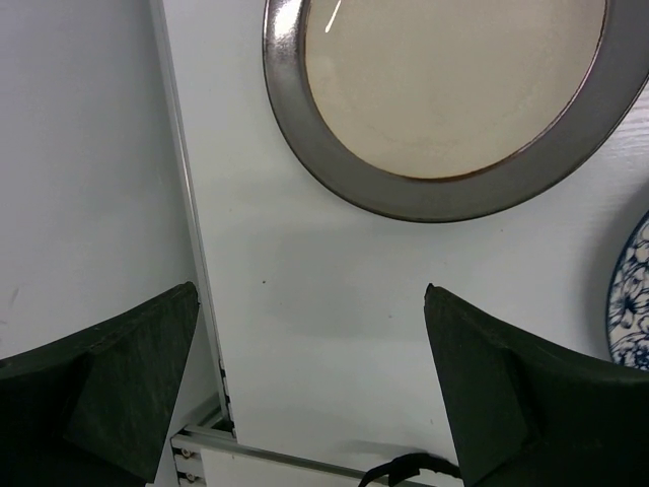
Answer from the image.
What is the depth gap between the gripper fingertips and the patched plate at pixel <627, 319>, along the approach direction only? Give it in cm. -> 3.0
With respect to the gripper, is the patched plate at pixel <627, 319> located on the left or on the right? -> right
